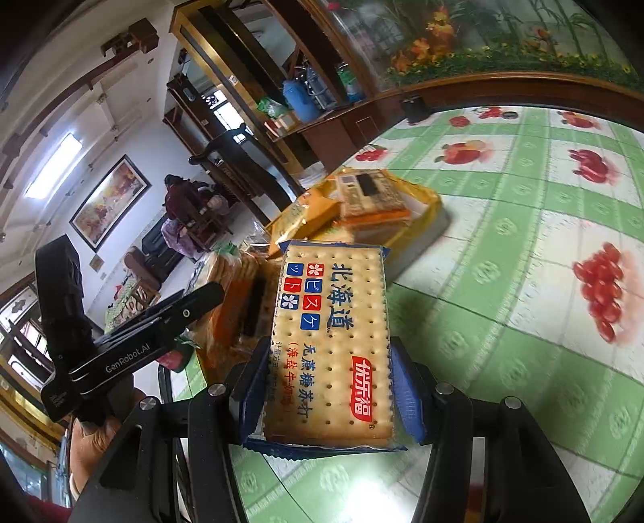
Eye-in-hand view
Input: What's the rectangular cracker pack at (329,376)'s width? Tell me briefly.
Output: Probably around 0.055 m.
